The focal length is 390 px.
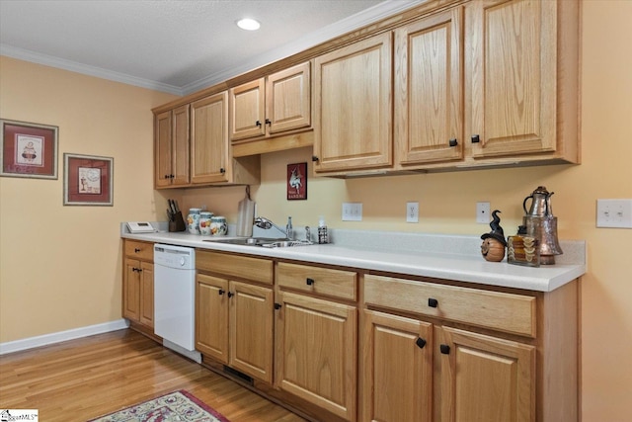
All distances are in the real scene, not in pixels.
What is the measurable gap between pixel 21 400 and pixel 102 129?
7.43 feet

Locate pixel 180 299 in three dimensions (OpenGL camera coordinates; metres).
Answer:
(-0.98, -0.64, -2.82)

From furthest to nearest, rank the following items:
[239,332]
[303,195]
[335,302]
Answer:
[303,195] > [239,332] > [335,302]

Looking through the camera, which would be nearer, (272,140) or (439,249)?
(439,249)

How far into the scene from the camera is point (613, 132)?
5.34 feet

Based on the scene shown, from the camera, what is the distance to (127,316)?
361cm

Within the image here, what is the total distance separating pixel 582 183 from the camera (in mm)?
1702

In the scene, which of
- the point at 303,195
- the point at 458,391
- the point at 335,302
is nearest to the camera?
the point at 458,391

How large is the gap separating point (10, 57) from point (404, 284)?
3.48 metres

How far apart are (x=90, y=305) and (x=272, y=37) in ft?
9.17

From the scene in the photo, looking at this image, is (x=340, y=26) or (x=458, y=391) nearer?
(x=458, y=391)

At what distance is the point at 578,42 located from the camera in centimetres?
170

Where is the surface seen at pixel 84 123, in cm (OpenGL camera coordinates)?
(-205, 78, -347)

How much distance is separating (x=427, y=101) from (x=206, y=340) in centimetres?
203

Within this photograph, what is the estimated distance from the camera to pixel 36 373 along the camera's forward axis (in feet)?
8.82

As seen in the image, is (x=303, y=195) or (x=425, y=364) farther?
(x=303, y=195)

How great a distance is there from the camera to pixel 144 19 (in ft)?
8.43

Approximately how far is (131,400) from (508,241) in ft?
7.30

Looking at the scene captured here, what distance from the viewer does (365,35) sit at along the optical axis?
6.94 feet

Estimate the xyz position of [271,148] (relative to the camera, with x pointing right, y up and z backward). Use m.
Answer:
(-0.31, 0.43, -2.71)

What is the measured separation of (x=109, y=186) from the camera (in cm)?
362

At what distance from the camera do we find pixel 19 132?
10.2 ft

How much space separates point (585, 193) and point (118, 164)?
363 cm
